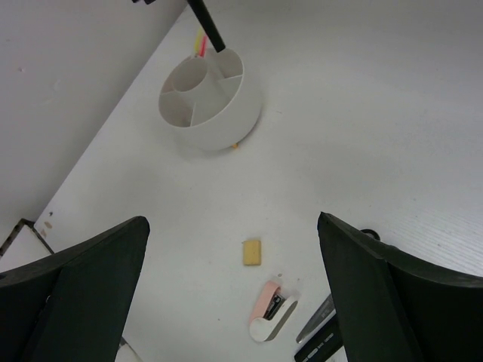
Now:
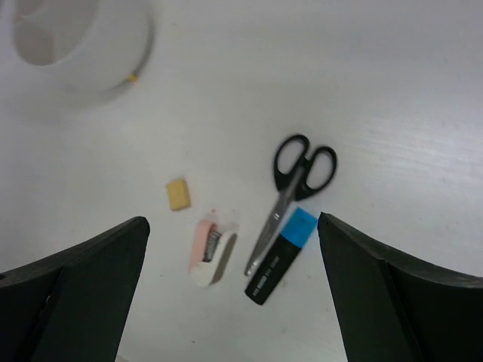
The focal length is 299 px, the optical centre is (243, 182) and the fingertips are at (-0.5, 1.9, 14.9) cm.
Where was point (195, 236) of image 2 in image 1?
[260, 294]
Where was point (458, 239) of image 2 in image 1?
out of view
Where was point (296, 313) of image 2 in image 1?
out of view
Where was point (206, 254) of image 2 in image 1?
[267, 312]
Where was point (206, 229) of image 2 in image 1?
[271, 290]
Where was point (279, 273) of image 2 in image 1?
[331, 349]
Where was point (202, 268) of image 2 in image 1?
[261, 324]
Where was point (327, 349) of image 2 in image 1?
out of view
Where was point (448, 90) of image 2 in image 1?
out of view
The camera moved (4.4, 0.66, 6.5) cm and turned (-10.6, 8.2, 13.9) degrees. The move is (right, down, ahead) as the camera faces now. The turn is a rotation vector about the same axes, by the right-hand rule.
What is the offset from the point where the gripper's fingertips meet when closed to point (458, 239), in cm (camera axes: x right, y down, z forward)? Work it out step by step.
In image 1: out of view, so can't triangulate
Estimated depth ≈ 25.3 cm
Right of the camera ≈ 18.5 cm
Down from the camera ≈ 4.9 cm
From the fingertips = (right, down, depth) - fingertips = (18.5, 4.9, 25.3) - (-0.5, 1.9, 14.9) = (19.0, 3.0, 10.4) cm
Would the fingertips close on that exact spot? no
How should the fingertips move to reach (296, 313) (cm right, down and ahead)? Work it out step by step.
In image 1: out of view, so can't triangulate
Estimated depth ≈ 29.3 cm
Right of the camera = (x - centre x) · depth / focal length = (296 - 243) · 29.3 / 299 = 5.2 cm
Down from the camera = (y - centre y) · depth / focal length = (313 - 182) · 29.3 / 299 = 12.8 cm
From the fingertips = (right, down, depth) - fingertips = (5.2, 12.8, 29.3) - (-0.5, 1.9, 14.9) = (5.7, 10.9, 14.4) cm
Would the fingertips close on that exact spot? no
